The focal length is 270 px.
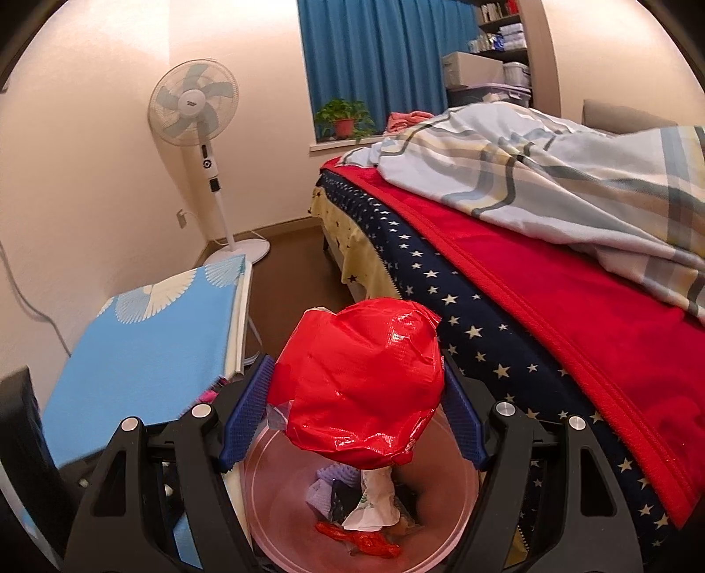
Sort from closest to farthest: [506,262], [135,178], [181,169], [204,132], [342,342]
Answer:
[342,342], [506,262], [135,178], [204,132], [181,169]

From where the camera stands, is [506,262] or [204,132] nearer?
[506,262]

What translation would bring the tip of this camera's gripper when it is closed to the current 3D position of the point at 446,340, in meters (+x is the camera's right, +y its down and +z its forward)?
(0.081, 0.008, 0.098)

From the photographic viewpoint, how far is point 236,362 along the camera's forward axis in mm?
331

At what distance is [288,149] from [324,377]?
1.556 metres

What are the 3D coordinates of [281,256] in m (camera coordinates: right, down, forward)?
(-0.371, -0.174, 1.374)

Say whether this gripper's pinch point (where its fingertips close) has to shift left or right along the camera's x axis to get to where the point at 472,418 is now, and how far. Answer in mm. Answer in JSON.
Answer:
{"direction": "right", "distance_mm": 36}

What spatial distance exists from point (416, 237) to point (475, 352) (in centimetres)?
16.6

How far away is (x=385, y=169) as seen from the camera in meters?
0.488

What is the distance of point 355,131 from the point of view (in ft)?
5.240

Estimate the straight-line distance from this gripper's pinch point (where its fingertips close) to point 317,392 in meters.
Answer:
0.037

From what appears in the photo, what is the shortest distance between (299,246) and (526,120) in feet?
4.069

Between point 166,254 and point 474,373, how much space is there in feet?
3.962

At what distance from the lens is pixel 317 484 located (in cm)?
35.0

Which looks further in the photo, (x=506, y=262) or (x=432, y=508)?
(x=432, y=508)

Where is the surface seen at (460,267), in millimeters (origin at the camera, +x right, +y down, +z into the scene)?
(100, -21, 237)

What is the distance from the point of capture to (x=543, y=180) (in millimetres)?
234

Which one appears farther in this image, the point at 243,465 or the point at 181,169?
the point at 181,169

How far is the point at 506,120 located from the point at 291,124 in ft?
4.085

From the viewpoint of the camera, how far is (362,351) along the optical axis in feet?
0.325

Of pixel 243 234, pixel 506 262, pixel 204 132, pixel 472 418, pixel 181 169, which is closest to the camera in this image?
pixel 472 418

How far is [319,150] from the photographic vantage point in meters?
1.418

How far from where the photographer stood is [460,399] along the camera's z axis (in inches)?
3.22

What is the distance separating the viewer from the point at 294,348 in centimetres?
11.4

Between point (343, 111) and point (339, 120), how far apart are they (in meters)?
0.064

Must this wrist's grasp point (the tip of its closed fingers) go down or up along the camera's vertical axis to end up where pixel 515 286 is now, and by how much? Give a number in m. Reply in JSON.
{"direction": "up", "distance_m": 0.039}

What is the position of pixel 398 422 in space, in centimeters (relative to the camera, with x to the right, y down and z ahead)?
(1.7, 5.1, 9.4)
